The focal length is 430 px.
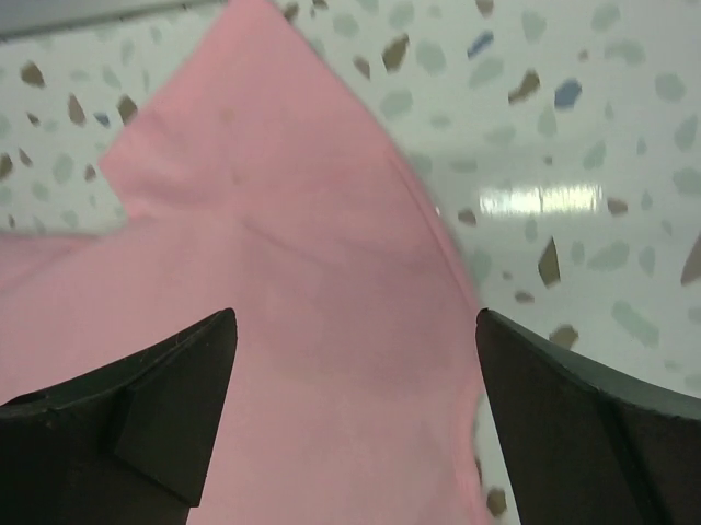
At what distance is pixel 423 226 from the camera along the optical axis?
0.253 meters

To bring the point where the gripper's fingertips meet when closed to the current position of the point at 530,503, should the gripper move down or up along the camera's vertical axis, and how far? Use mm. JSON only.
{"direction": "down", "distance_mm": 39}

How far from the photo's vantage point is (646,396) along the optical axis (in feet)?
0.245

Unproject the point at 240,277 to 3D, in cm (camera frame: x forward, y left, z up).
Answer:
(28.1, 7.8, -0.5)

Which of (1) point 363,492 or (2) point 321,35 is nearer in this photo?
(2) point 321,35

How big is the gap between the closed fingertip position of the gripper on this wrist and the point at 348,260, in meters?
0.118

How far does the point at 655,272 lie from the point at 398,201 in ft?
0.480

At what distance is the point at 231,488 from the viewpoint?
12.12 inches

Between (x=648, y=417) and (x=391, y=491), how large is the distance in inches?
10.08

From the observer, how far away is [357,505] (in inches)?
11.40

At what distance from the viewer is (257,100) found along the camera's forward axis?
10.27 inches

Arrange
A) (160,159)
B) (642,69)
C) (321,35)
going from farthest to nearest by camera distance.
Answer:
1. (160,159)
2. (321,35)
3. (642,69)

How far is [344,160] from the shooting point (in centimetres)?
25.6

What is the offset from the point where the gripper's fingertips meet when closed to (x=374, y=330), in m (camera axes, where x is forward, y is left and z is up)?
(0.119, -0.011, -0.020)

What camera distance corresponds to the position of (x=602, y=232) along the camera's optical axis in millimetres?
234

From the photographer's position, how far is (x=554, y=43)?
0.738ft

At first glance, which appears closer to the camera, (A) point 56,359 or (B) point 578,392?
(B) point 578,392

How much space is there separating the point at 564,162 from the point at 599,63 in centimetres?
5.2

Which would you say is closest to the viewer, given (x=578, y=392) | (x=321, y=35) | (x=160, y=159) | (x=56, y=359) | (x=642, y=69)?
(x=578, y=392)

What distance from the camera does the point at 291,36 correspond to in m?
0.251

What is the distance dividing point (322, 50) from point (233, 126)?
0.231ft

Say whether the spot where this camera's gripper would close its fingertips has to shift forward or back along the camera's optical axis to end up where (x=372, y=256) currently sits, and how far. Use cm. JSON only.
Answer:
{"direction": "forward", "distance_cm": 11.2}

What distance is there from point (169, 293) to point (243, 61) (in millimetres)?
158

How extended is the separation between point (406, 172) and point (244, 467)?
0.231m

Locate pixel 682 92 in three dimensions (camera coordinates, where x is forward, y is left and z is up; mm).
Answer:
(217, -165, 90)

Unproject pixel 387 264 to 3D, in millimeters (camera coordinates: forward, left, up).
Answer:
(261, -17, 3)

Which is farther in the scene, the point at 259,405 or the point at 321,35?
the point at 259,405
